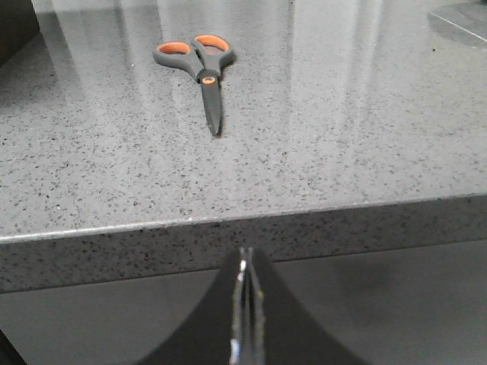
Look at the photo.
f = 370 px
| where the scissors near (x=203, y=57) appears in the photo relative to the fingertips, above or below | above |
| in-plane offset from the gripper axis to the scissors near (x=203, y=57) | left by 38 millimeters, up by 50 millimeters |
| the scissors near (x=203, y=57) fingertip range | 283 millimeters |
